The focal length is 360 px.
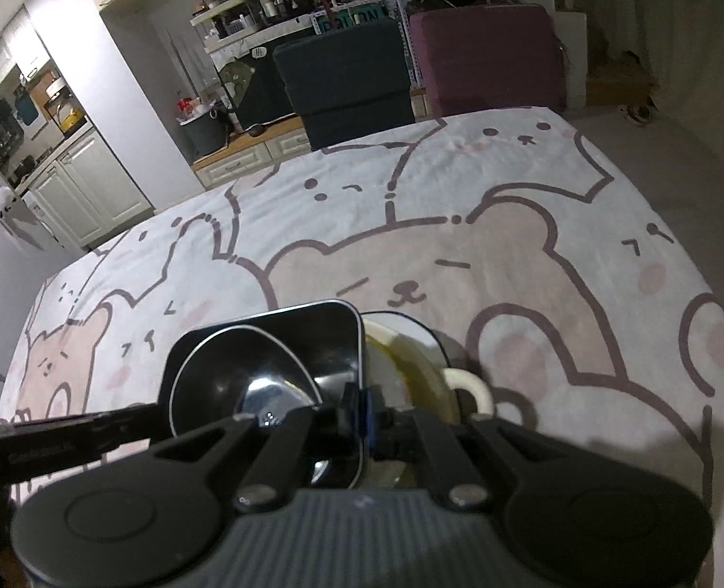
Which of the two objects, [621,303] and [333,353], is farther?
[621,303]

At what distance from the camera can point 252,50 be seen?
5.204 feet

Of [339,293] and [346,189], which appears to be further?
[346,189]

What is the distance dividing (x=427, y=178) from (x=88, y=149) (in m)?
2.447

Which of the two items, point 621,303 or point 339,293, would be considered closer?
point 621,303

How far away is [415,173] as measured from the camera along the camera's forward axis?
1.470 feet

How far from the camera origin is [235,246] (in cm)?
45.9

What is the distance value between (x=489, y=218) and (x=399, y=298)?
0.139 m

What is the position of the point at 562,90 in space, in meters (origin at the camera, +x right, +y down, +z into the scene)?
(1.228, -1.277, 1.682)

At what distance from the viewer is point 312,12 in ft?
4.745

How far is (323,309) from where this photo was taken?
182 mm

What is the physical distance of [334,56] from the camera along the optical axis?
2.950 ft

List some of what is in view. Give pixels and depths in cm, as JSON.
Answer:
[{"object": "maroon chair", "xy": [488, 56], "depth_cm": 144.4}, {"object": "dark blue chair", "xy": [348, 86], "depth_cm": 99.2}]

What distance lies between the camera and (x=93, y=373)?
39.9 centimetres

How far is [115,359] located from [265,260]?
259 millimetres

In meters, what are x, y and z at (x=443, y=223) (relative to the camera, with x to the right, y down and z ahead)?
(0.090, -0.078, 0.380)

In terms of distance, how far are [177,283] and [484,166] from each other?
17.42 inches

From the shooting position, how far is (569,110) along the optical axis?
180.9cm
